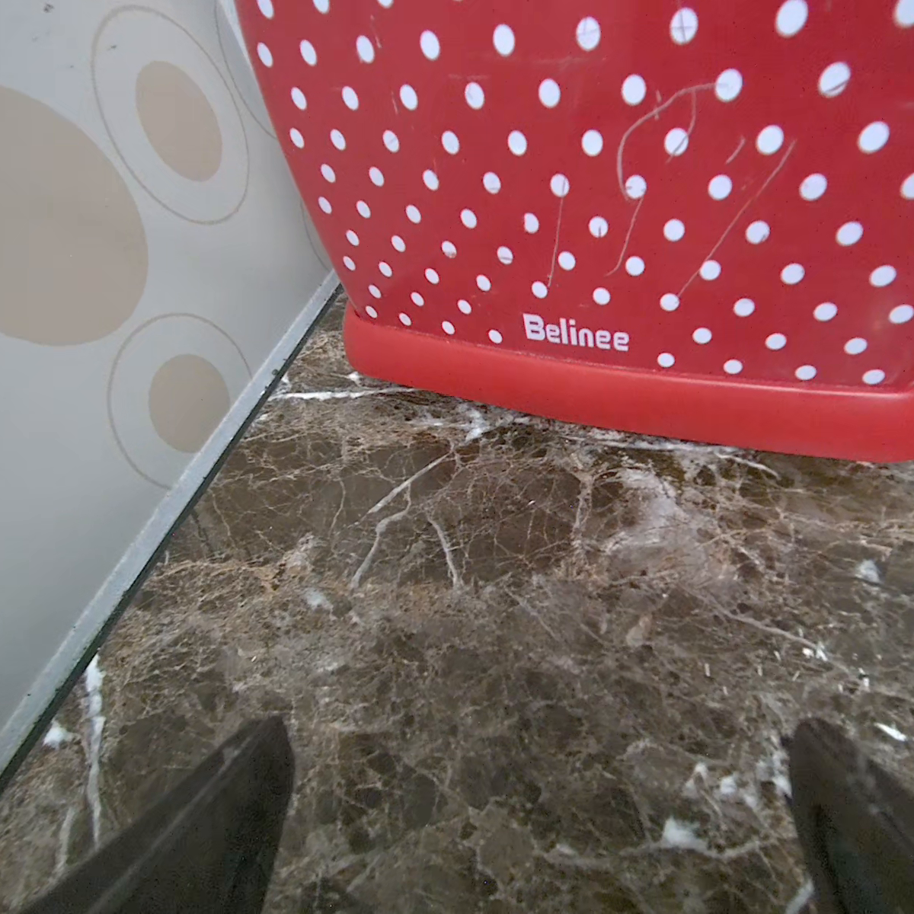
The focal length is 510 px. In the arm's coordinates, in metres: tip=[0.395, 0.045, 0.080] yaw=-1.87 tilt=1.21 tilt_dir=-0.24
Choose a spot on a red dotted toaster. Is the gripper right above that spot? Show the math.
Red dotted toaster: pixel (640, 196)
Where the gripper would land: (570, 821)
Gap right in the image ≈ 0.037 m
Gap up in the image ≈ 0.133 m
Image right, in the arm's axes = (cos(yaw), sin(yaw)) = (cos(-1.87), sin(-1.87)) = (-0.295, -0.956)
Image up, in the arm's axes = (-sin(yaw), cos(yaw)) = (0.956, -0.295)
Move = gap right × image right + gap up × image up = 0.037 × (-0.295, -0.956) + 0.133 × (0.956, -0.295) = (0.116, -0.075) m
New position = tip + move = (0.395, 0.045) + (0.116, -0.075) = (0.511, -0.030) m
Length of the move = √(0.116² + (-0.075)²) = 0.138 m
Lined up (within 0.02 m)? 0.138 ≥ 0.02, so no
